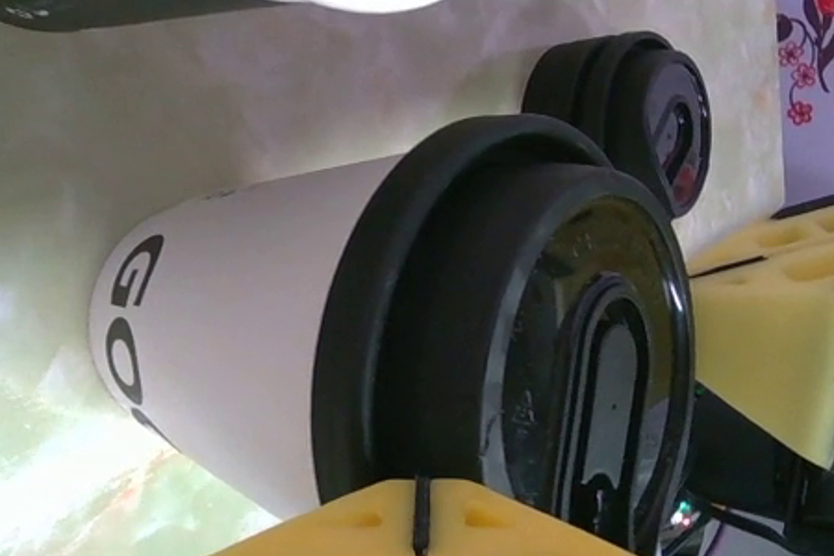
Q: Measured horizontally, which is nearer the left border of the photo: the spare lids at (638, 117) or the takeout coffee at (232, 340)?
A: the takeout coffee
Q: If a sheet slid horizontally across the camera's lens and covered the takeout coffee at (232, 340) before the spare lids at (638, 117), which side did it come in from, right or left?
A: left
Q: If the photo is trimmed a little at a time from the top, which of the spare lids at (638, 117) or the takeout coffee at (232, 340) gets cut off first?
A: the spare lids
